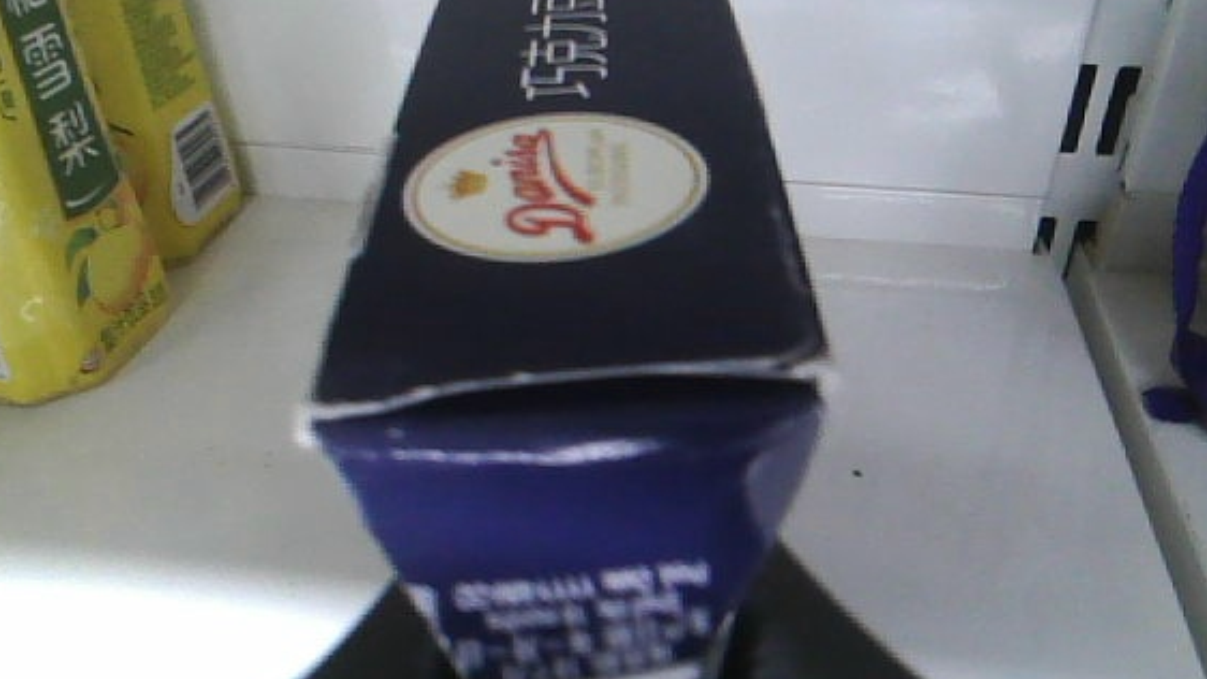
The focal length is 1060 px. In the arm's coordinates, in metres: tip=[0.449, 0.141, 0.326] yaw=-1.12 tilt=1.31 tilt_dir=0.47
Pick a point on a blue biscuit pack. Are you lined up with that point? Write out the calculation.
Blue biscuit pack: pixel (563, 411)
Spot straight below the gripper: (589, 591)
Error right in the image ≈ 0.000 m
Error up in the image ≈ -0.029 m (measured in the arm's xy plane; from this camera angle, the point appears above the landing spot)
Image right, in the arm's axes = (cos(yaw), sin(yaw)) = (cos(-1.12), sin(-1.12)) = (0.436, -0.900)
Image up, in the arm's axes = (-sin(yaw), cos(yaw)) = (0.900, 0.436)
Move = error right × image right + error up × image up = 0.000 × (0.436, -0.900) + (-0.029) × (0.900, 0.436) = (-0.026, -0.013) m
Target = tip + move = (0.449, 0.141) + (-0.026, -0.013) = (0.423, 0.128) m
Distance to move = √((-0.026)² + (-0.013)²) = 0.029 m
Lined up (within 0.02 m)? 0.029 ≥ 0.02, so no
